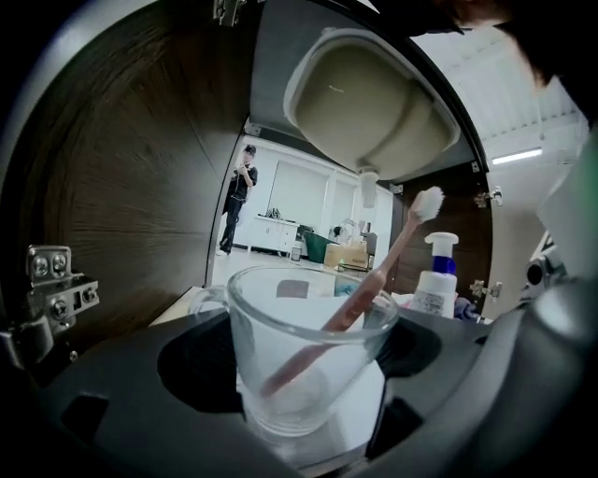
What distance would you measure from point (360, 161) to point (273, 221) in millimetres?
2756

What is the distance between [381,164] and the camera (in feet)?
1.048

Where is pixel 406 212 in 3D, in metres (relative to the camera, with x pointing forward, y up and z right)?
(0.575, 0.120, 0.503)

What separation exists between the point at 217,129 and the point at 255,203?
11.334ft

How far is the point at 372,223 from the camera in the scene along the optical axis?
178.31 inches

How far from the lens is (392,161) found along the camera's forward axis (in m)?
0.305

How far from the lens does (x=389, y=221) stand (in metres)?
4.442

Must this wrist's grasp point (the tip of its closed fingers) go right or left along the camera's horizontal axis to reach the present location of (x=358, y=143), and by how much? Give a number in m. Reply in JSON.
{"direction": "right", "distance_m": 0.132}

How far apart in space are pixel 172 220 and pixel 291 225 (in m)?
2.977

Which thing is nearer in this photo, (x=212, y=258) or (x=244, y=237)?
(x=212, y=258)

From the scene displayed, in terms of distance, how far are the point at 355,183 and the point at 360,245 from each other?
255.9 cm

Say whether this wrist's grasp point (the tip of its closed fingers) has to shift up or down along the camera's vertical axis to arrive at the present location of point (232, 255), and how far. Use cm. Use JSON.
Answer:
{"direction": "down", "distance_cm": 23.2}

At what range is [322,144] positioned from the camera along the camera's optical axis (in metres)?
0.342

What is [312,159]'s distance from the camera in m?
3.707

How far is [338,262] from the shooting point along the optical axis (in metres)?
2.646

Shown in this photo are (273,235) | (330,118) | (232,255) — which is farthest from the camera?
(273,235)

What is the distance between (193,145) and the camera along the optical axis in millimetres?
152

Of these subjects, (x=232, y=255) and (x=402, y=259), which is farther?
(x=232, y=255)

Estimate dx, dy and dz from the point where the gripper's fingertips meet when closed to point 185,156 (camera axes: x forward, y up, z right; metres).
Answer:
(0.032, 0.163, -0.163)

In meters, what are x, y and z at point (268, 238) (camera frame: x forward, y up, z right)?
(2.991, -0.022, -0.702)

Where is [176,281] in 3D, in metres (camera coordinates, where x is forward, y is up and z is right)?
(0.176, -0.070, -0.200)

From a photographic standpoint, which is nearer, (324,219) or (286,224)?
(286,224)

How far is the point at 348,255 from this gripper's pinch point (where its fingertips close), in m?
2.688

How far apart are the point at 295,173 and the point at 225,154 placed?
12.862ft

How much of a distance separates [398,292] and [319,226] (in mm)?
3659

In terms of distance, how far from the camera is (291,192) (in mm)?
3829

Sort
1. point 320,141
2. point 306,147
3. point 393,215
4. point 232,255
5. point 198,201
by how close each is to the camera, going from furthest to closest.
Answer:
point 232,255, point 393,215, point 306,147, point 320,141, point 198,201
